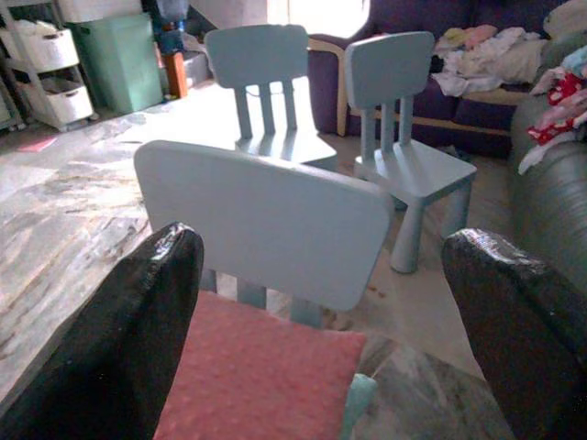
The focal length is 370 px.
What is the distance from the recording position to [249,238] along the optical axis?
0.494 metres

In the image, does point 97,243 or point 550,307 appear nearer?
point 550,307

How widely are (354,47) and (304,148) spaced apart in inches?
15.05

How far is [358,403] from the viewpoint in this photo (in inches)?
19.48

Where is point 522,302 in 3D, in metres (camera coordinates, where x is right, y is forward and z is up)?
(0.042, 0.069, -0.016)

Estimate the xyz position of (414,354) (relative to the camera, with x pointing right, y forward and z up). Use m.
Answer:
(0.314, 0.963, -0.351)

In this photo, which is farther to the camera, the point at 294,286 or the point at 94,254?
the point at 94,254

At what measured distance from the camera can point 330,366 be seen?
447 millimetres

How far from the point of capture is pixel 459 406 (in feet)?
2.813

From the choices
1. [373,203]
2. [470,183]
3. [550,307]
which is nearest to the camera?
[550,307]

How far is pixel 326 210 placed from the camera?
42.9 cm

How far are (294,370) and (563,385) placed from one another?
1.339 ft

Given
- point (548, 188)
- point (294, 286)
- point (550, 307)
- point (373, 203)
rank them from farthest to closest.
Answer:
point (548, 188)
point (294, 286)
point (373, 203)
point (550, 307)

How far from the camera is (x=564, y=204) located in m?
0.826

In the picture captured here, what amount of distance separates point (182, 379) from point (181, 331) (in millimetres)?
381

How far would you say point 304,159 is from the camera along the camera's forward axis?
3.986 feet

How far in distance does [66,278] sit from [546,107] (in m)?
1.595

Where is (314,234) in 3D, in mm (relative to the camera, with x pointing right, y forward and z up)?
(26, 448, -19)

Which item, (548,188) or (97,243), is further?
(97,243)

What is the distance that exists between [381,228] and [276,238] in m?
0.136

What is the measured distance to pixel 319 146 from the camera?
50.70 inches

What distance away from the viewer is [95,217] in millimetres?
1449

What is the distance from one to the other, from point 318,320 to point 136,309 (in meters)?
0.466
